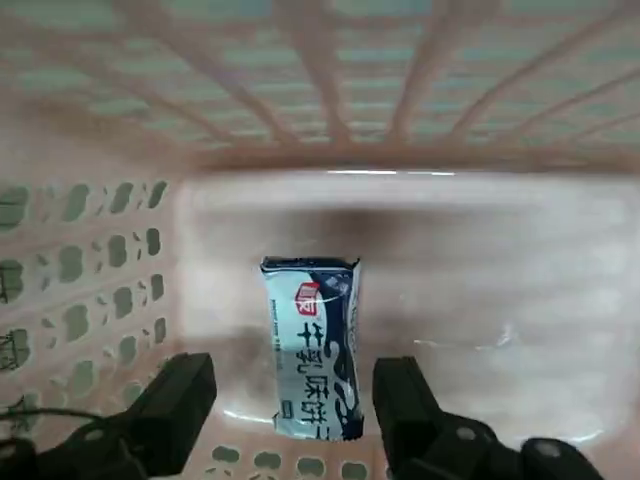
[request] How much distance separates the camera from pixel (x=553, y=249)?
[reply] 0.186 meters.
[request] Find the distance between pixel (x=504, y=344) and the camera.
[reply] 0.196 meters.
[request] What distance separates pixel (x=365, y=316) from the camera?
[reply] 0.200 meters.
[request] Identify whichever of pixel (x=57, y=272) and pixel (x=225, y=455) lies farther from the camera.
[reply] Pixel (x=225, y=455).
[request] Distance of pixel (x=452, y=329) from the lens?
[reply] 0.197 meters.
[request] I'd like to know the distance between pixel (x=452, y=329) and pixel (x=596, y=326).
[reply] 0.070 meters.
